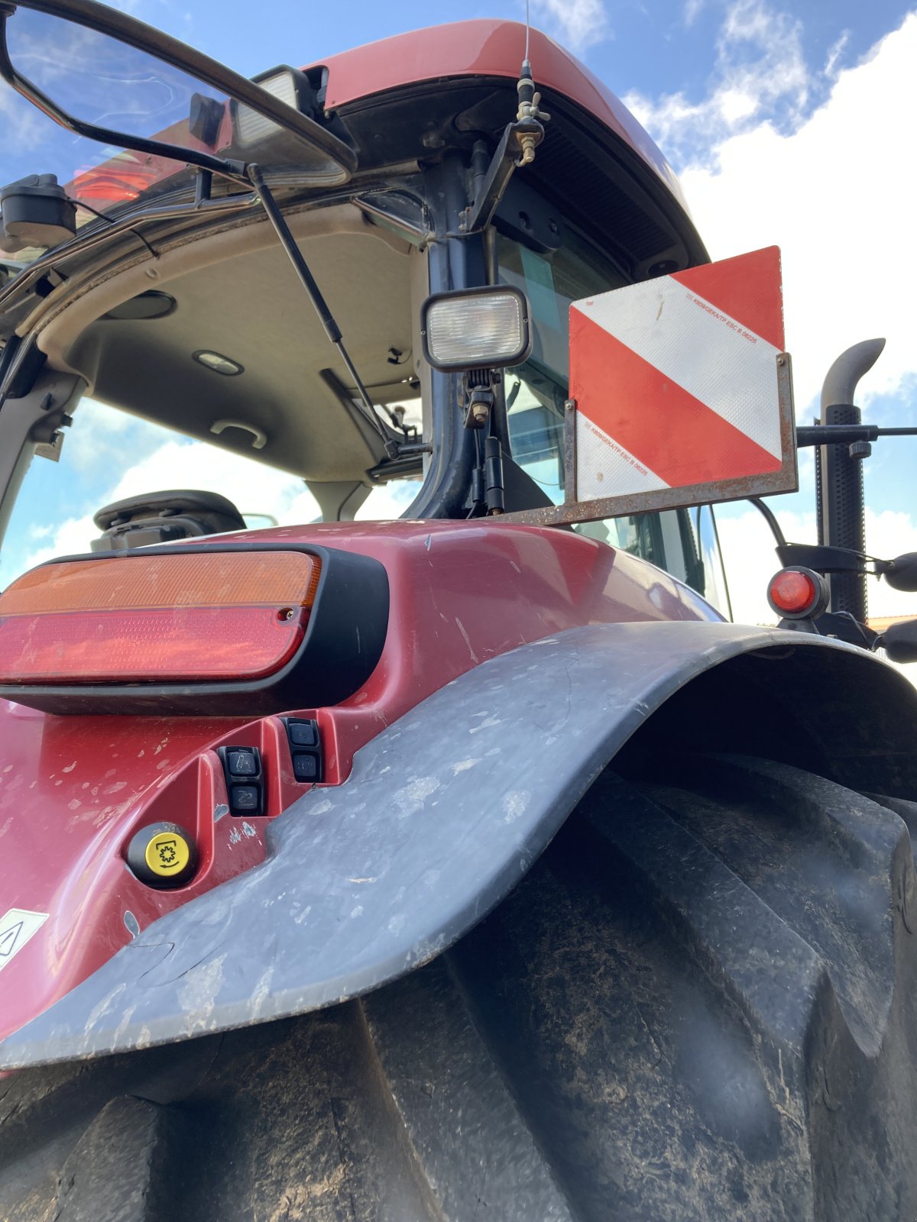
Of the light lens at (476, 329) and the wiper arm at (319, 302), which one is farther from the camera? The wiper arm.
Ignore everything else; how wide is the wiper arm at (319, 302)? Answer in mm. About 17 millimeters.
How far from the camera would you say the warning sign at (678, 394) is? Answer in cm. About 153 centimeters.
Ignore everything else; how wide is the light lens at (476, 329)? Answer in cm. About 14 centimeters.
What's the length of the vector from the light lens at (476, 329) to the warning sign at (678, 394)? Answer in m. About 0.28 meters.
